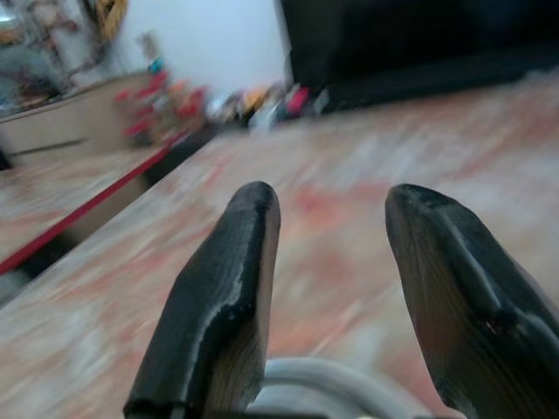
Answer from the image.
[request] In terms of distance from the camera, does pixel <269, 140> exceed pixel <29, 333>?
A: Yes B: No
[reply] A
[request] Pixel <107, 345> and pixel <220, 142>: which of them is farther from the lens?
A: pixel <220, 142> B: pixel <107, 345>
[reply] A
[request] Depth of pixel <58, 291> from the viewer?
A: 12.3 centimetres B: 45.6 centimetres C: 87.9 centimetres D: 23.6 centimetres
[reply] B
[request] Would you say pixel <505, 138> sits under 110 centimetres away from the camera?
A: Yes B: No
[reply] A
[request] What's the distance from my viewpoint to pixel <26, 336>?
A: 18.0 centimetres B: 39.4 centimetres
[reply] B
[request] Determine the distance from pixel <107, 345> to pixel <505, 138>.
A: 33.4 centimetres B: 52.5 centimetres
[reply] B
